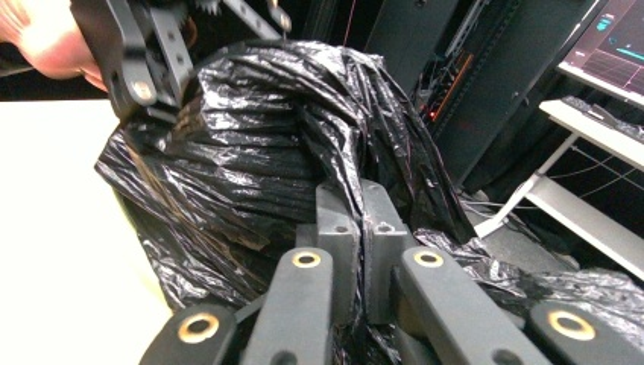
What's the distance to the spot at pixel (x=108, y=300) from the camera position? (Unit: cm) -> 29.7 cm.
please estimate depth for the spot at pixel (x=445, y=95)
(Unit: cm) -> 199.1 cm.
What's the length of the vector from the spot at pixel (x=108, y=300) to the spot at pixel (x=593, y=233)? (Unit: cm) -> 197.1 cm.
From this vantage point, how far off is the spot at pixel (x=541, y=152)? (Unit: cm) -> 175.1 cm.
